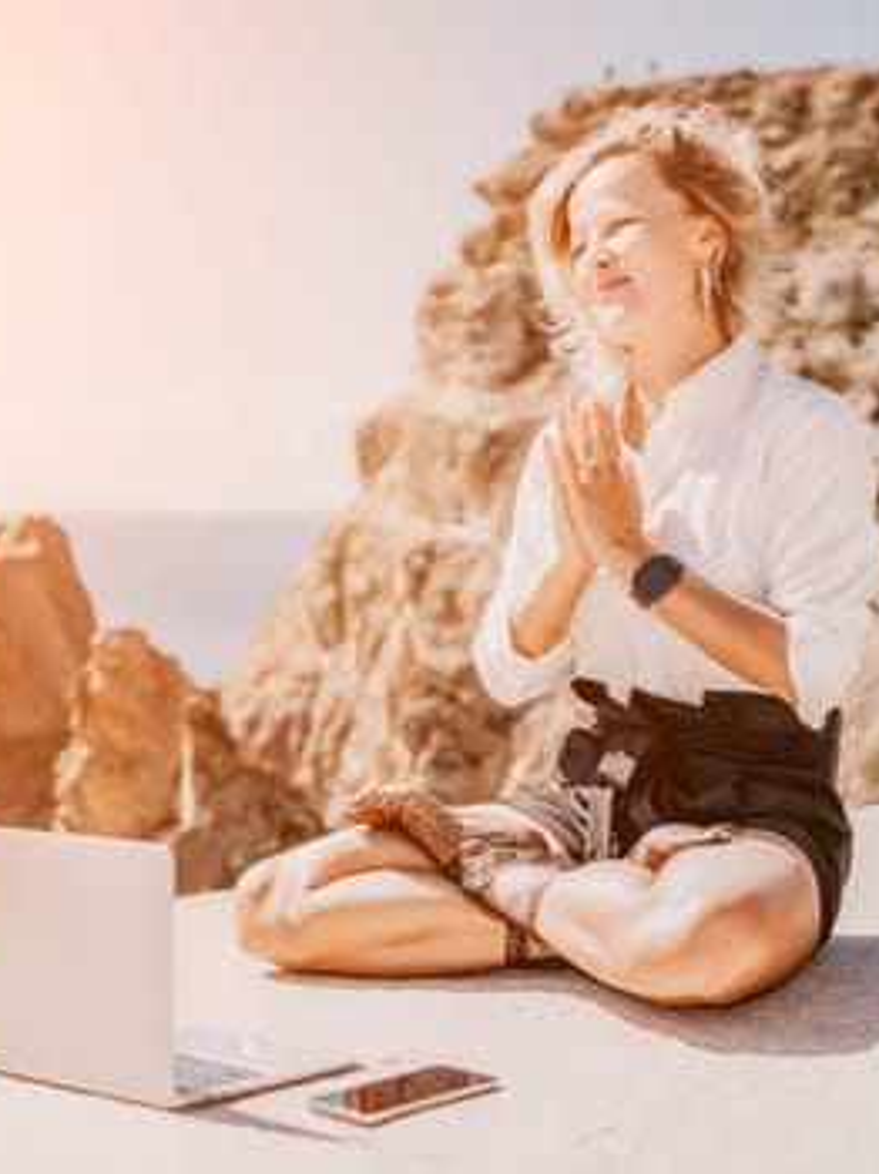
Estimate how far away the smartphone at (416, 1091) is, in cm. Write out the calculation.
Edge pixels: (321, 1115), (479, 1070)
Actual size across the view ≈ 25.9 cm
Size in pixels = √((479 - 321)² + (1115 - 1070)²) = 164 px
Focal length ≈ 2100 px
Depth = focal length × actual size / size in pixels = 2100 × 25.9 / 164 = 331.6 cm
